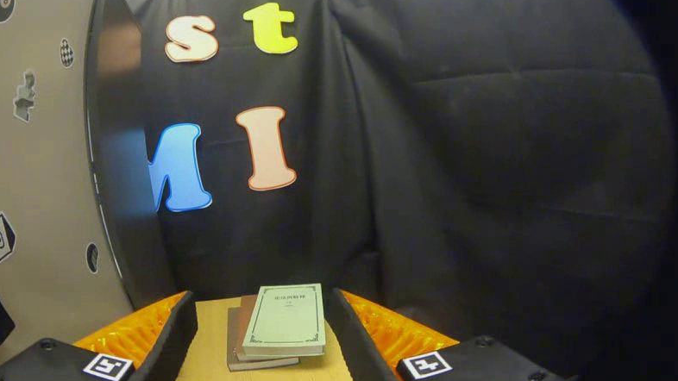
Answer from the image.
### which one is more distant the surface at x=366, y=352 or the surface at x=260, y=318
surface at x=260, y=318

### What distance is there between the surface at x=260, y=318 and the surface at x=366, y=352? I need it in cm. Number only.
54.0

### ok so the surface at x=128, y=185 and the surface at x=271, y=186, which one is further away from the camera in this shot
surface at x=271, y=186

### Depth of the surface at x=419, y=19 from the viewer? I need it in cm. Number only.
72.4

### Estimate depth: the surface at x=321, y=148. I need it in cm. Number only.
89.9

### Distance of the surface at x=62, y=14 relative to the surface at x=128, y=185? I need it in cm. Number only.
36.2

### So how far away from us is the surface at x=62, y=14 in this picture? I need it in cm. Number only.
13.6

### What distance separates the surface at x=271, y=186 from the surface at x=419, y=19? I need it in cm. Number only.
80.8

